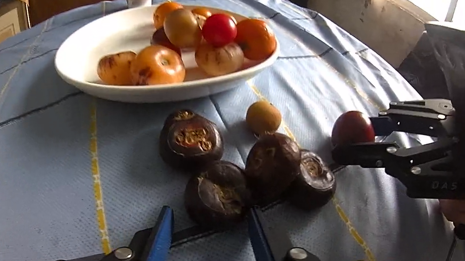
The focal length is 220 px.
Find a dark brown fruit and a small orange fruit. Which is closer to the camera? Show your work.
Dark brown fruit: pixel (218, 197), depth ≈ 12.0 cm
Small orange fruit: pixel (168, 7), depth ≈ 23.5 cm
Compare the depths: 12.0 < 23.5
Closer: dark brown fruit
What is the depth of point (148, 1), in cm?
37.8
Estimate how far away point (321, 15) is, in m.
0.402
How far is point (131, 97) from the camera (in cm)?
15.2
